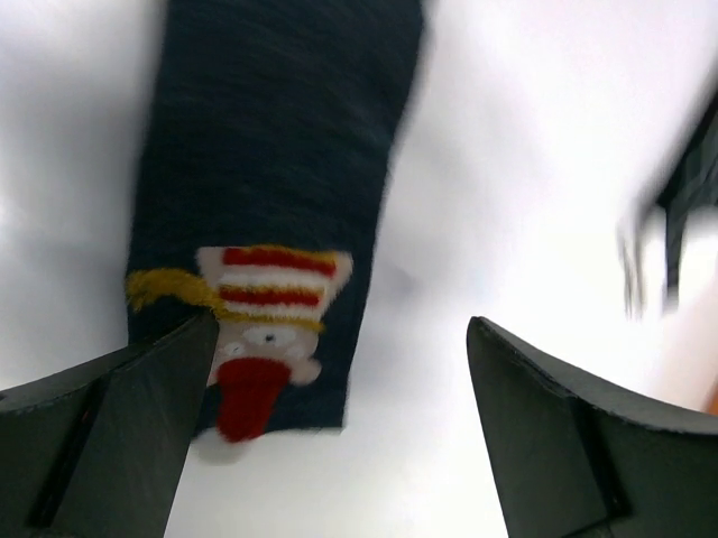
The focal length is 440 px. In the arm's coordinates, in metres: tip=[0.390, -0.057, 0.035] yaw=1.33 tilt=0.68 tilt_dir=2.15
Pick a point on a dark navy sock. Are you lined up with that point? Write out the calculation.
Dark navy sock: at (281, 100)
Going straight down, the gripper lands at: (320, 304)
Offset right in the image ≈ -0.009 m
Offset up in the image ≈ 0.071 m
Image right, in the arm's axes = (cos(yaw), sin(yaw)) = (cos(1.33), sin(1.33)) = (0.238, 0.971)
Image up, in the arm's axes = (-sin(yaw), cos(yaw)) = (-0.971, 0.238)
Move = offset right · image right + offset up · image up = -0.009 · (0.238, 0.971) + 0.071 · (-0.971, 0.238) = (-0.071, 0.008) m
Goal = tip + move = (0.390, -0.057) + (-0.071, 0.008) = (0.319, -0.049) m
Length of the move = √((-0.071)² + 0.008²) = 0.071 m
Lined up (within 0.02 m)? 0.071 ≥ 0.02, so no
